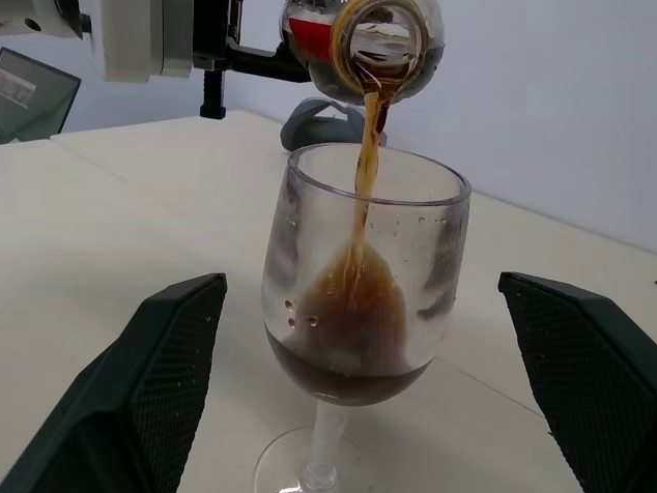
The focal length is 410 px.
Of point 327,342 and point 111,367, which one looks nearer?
point 111,367

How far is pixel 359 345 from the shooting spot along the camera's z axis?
13.1 centimetres

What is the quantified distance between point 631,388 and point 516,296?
3.6 cm

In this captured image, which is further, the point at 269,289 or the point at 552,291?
the point at 269,289

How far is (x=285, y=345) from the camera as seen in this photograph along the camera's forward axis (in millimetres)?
143

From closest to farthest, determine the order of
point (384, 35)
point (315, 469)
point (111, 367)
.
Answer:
1. point (111, 367)
2. point (384, 35)
3. point (315, 469)

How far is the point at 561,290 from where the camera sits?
3.16 inches

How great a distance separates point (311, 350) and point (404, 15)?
0.109 m

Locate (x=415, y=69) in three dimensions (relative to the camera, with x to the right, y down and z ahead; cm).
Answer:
(2.7, -5.6, 12.8)

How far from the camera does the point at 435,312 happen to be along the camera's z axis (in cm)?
13.8

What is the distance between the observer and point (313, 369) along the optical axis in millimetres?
137

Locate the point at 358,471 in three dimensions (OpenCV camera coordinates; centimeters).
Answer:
(1.7, 12.8, 23.0)

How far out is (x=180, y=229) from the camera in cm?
43.2

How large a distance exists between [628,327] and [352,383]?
0.280 ft

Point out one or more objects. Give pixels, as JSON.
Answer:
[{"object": "glass", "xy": [360, 310]}]

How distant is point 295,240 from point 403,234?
3.5 cm

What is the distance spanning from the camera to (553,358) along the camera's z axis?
3.19 inches

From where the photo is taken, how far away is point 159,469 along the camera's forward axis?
65mm
